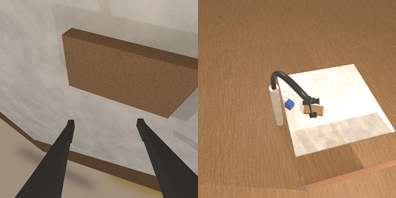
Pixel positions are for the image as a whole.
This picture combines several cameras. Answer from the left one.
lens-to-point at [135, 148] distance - 341 millimetres
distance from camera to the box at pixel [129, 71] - 149 millimetres
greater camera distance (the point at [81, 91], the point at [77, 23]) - the point at [81, 91]
